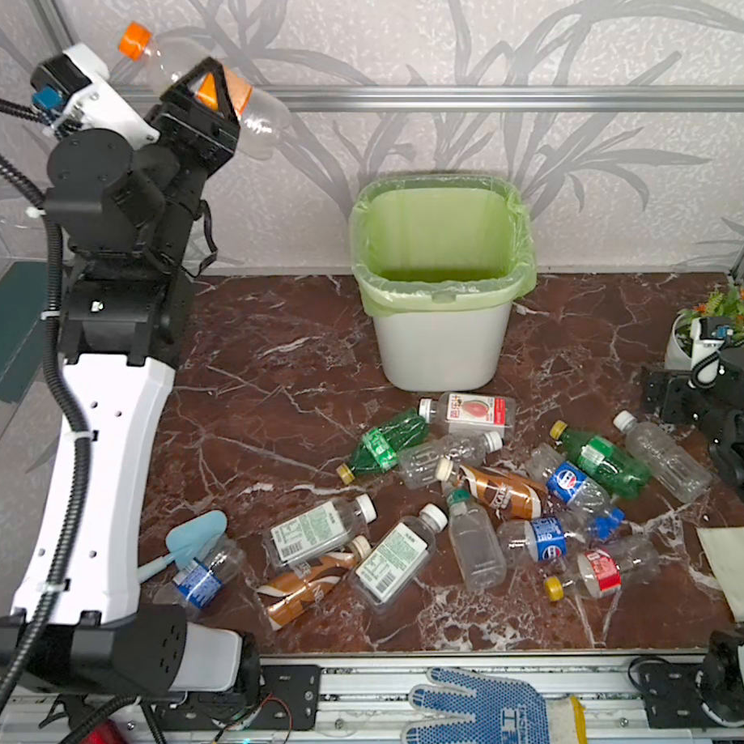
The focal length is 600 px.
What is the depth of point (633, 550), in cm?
86.6
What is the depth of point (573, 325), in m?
1.16
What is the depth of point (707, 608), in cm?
82.4
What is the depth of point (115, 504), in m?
0.41
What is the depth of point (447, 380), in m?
1.03
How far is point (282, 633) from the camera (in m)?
0.80
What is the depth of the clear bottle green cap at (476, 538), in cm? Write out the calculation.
Opposite edges: (460, 487), (492, 590)
Physical size ≈ 14.5 cm
Size in pixels = sqrt((492 - 460)^2 + (590 - 487)^2) = 108 px
Depth = focal length * physical size / size in pixels = 600 * 14.5 / 108 = 80.6 cm
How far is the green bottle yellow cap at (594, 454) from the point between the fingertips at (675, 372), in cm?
17.5
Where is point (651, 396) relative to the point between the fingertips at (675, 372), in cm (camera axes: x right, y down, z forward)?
-6.2, 2.6, -7.4
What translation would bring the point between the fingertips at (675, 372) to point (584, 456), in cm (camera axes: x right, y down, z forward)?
-11.8, 13.4, 5.3
